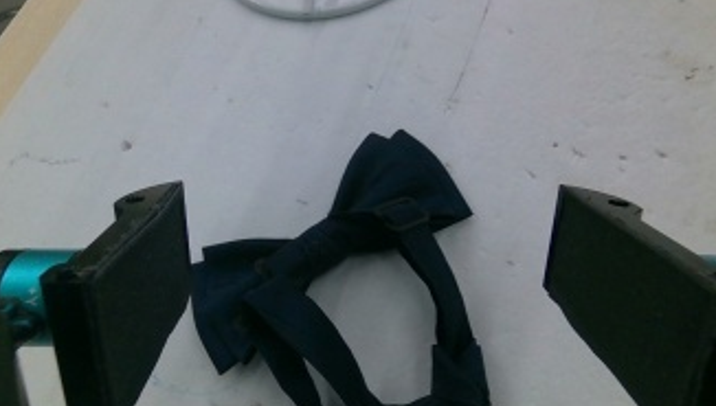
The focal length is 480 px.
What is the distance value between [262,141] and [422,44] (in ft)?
0.30

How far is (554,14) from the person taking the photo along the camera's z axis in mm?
229

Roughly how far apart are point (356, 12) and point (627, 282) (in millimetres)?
204

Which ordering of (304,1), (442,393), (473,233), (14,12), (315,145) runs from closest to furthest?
(442,393) < (473,233) < (315,145) < (304,1) < (14,12)

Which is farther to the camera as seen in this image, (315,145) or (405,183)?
(315,145)

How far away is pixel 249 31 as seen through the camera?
0.25m

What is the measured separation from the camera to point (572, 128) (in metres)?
0.21

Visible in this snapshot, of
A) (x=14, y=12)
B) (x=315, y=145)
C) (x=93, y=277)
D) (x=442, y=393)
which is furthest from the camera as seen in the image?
(x=14, y=12)

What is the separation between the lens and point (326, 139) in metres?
0.22

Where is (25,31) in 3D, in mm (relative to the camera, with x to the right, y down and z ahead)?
(-233, -120, 310)

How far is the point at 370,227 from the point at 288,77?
9.8cm

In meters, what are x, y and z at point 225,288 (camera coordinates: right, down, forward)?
(-0.054, 0.035, 0.191)

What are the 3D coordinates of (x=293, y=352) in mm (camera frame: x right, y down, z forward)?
(-24, 54, 172)

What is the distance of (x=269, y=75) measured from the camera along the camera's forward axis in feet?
0.79

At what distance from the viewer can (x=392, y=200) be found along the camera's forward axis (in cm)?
19.3

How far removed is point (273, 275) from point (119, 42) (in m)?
0.18

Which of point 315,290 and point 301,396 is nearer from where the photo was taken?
point 301,396

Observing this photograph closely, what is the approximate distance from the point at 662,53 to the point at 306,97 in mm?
158

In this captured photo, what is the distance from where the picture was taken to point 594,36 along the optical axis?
0.22 metres

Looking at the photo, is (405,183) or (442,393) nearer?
(442,393)

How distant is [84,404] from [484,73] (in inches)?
8.03

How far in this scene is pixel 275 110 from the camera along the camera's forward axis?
0.23 meters

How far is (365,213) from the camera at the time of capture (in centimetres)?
17.7
